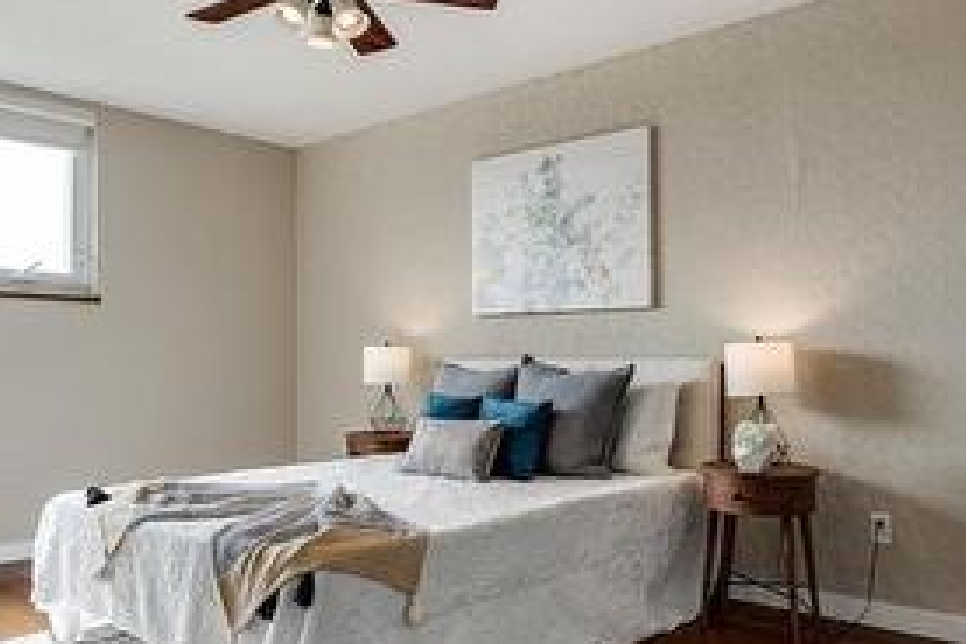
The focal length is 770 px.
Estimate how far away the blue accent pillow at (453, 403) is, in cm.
352.5
